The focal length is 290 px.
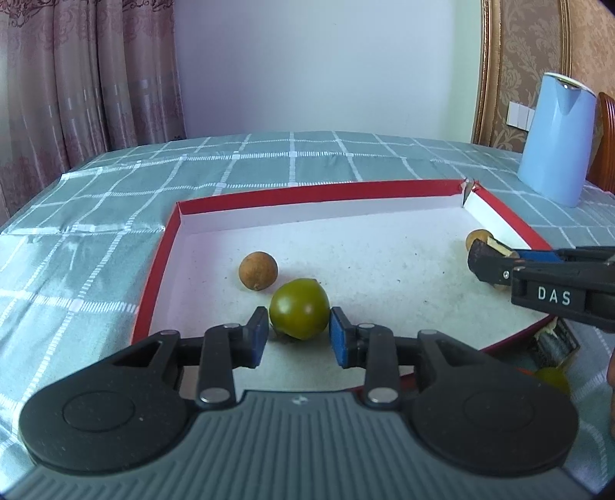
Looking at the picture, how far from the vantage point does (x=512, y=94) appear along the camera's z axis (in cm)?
69.5

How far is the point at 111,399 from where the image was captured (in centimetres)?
5.0

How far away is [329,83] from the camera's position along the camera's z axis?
3.149 ft

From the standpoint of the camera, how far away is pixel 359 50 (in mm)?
859

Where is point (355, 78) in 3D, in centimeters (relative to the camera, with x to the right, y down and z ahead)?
(20.2, -61.8, 92.7)

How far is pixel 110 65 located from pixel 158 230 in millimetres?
851

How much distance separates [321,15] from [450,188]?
0.942m

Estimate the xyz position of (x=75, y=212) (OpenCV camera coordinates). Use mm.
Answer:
(-312, -45, 304)

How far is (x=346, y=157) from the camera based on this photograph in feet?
1.432

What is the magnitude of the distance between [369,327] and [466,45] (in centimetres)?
113.0

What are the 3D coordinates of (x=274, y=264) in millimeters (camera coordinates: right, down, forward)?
(-18, 13, 196)

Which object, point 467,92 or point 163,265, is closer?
point 163,265

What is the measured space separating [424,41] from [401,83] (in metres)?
0.196

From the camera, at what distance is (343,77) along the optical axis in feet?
3.069

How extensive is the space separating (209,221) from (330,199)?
11.6 cm

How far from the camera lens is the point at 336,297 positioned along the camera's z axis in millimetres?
194

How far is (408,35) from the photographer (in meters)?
0.777

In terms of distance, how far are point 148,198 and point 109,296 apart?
17.4 centimetres

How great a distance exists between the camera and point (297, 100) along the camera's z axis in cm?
102.6

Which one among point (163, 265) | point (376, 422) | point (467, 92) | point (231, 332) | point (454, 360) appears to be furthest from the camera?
point (467, 92)

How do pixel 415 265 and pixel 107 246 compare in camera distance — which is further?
pixel 107 246

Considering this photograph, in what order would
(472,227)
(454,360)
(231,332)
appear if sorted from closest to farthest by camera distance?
(454,360) → (231,332) → (472,227)

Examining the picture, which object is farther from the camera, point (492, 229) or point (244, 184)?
point (244, 184)
